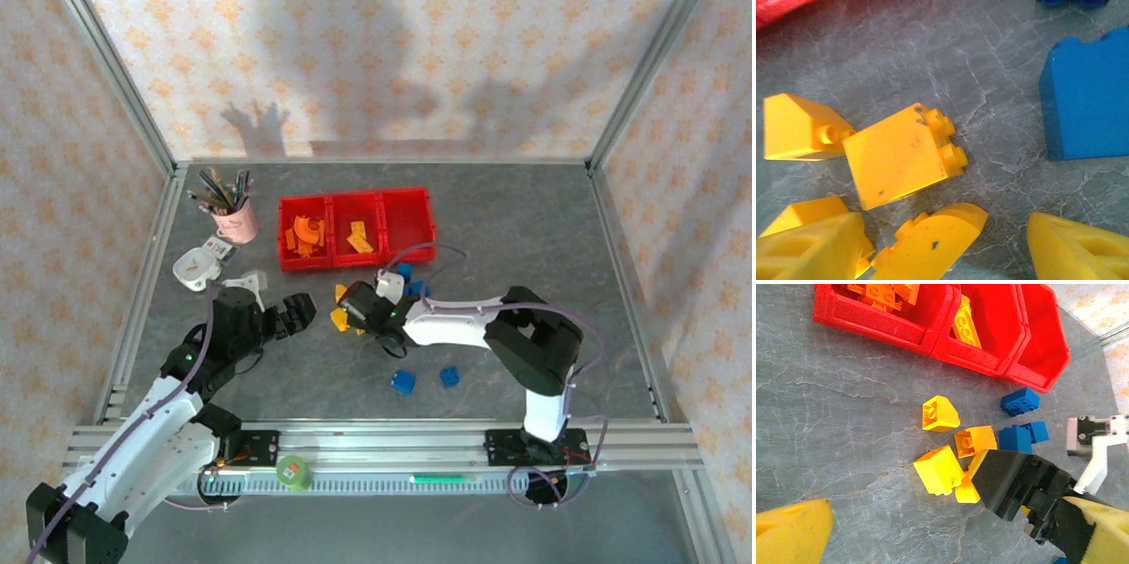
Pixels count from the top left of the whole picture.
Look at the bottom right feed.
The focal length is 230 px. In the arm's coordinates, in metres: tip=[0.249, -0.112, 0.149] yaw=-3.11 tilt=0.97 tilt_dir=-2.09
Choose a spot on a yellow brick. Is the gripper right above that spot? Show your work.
Yellow brick: pixel (964, 324)
Going straight down, the gripper lands at: (848, 506)
Error right in the image ≈ 0.123 m
Error up in the image ≈ 0.240 m
Image right, in the arm's axes = (cos(yaw), sin(yaw)) = (cos(-3.11), sin(-3.11)) = (-1.000, -0.032)
Image up, in the arm's axes = (-sin(yaw), cos(yaw)) = (0.032, -1.000)
Move = error right * image right + error up * image up = 0.123 * (-1.000, -0.032) + 0.240 * (0.032, -1.000) = (-0.115, -0.244) m
Target = tip + move = (0.249, -0.112) + (-0.115, -0.244) = (0.134, -0.356) m
Length of the move = sqrt((-0.115)^2 + (-0.244)^2) = 0.270 m
Lined up (within 0.02 m)? 0.270 >= 0.02, so no
